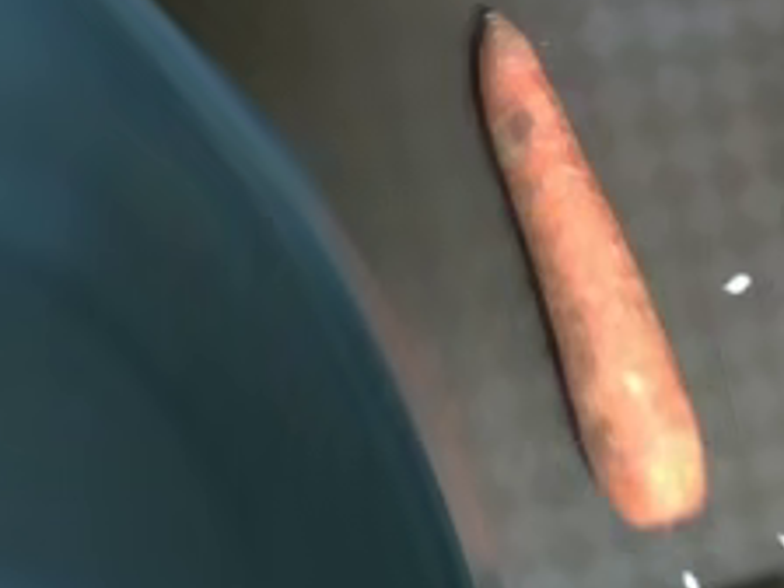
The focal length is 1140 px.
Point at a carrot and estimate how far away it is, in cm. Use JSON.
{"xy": [631, 418], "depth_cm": 28.1}
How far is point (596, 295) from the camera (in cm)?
28.5
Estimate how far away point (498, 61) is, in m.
0.29
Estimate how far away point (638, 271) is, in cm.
29.5
